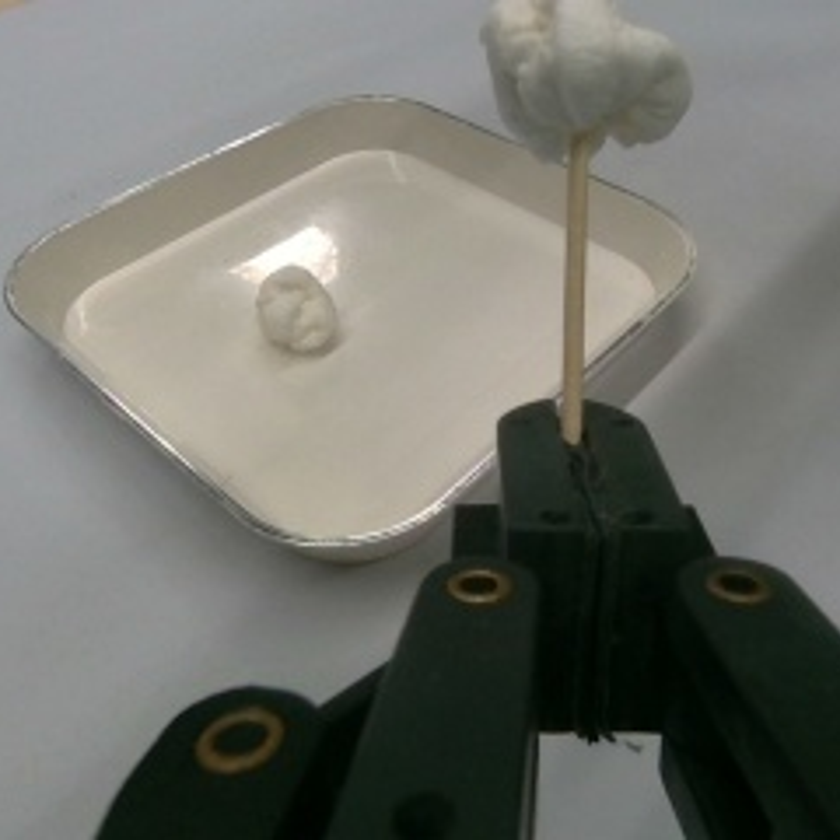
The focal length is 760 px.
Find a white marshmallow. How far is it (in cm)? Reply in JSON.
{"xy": [586, 71], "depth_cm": 11.3}
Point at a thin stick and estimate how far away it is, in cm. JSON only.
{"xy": [582, 145], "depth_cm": 12.6}
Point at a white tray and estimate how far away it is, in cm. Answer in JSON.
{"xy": [334, 442], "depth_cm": 18.8}
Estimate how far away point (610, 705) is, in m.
0.080
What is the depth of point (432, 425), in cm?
19.2
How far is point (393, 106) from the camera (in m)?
0.270
